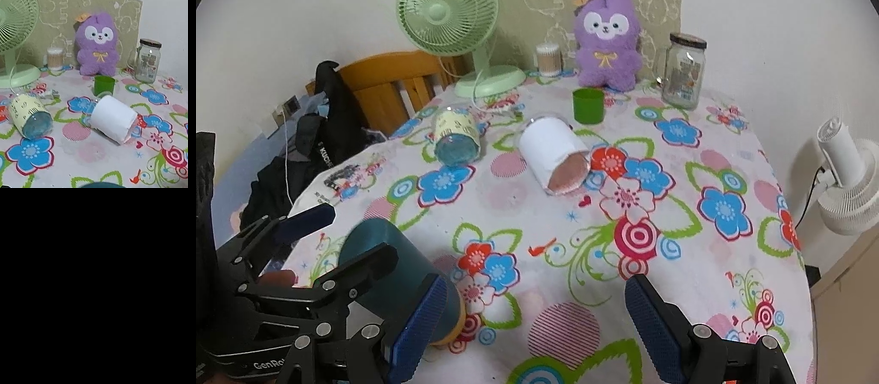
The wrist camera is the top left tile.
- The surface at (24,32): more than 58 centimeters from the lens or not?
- No.
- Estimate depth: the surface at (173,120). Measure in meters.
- That's 0.401 meters.
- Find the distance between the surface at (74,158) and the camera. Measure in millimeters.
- Approximately 267 millimeters.
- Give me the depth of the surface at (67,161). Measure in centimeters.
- Roughly 26.3 centimeters.
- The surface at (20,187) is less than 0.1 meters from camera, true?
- No.
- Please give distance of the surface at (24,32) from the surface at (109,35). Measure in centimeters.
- Close to 27.0 centimeters.
